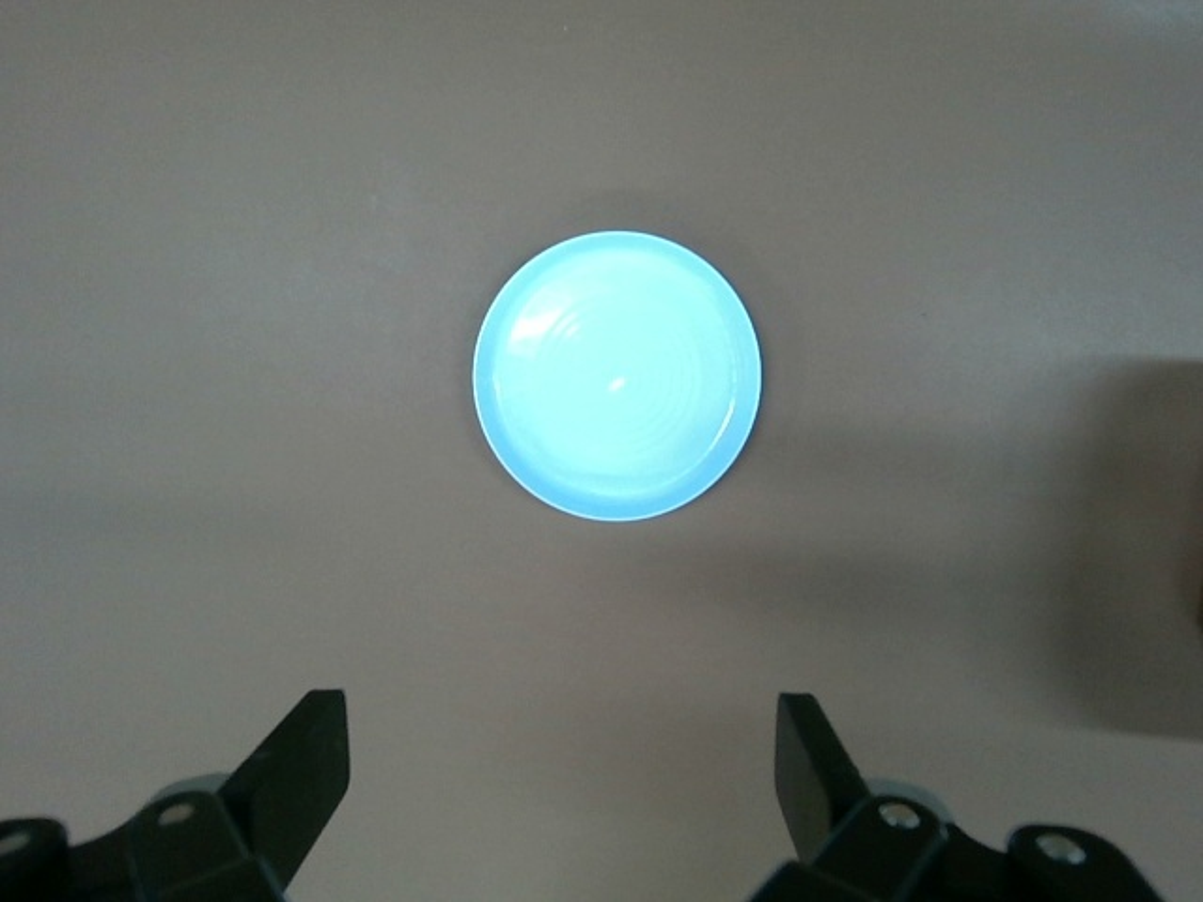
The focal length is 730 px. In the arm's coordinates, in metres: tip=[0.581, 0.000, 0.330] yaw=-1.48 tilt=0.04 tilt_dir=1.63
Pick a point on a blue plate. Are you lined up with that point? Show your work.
Blue plate: at (615, 367)
Going straight down, the gripper lands at: (610, 510)
Gap right in the image ≈ 0.005 m
Gap up in the image ≈ 0.095 m
Image right, in the arm's axes = (cos(yaw), sin(yaw)) = (cos(-1.48), sin(-1.48)) = (0.091, -0.996)
Image up, in the arm's axes = (-sin(yaw), cos(yaw)) = (0.996, 0.091)
Move = gap right · image right + gap up · image up = 0.005 · (0.091, -0.996) + 0.095 · (0.996, 0.091) = (0.095, 0.004) m
Goal = tip + move = (0.581, 0.000) + (0.095, 0.004) = (0.676, 0.004) m
Distance to move = √(0.095² + 0.004²) = 0.095 m
Lined up (within 0.02 m)? 0.095 ≥ 0.02, so no
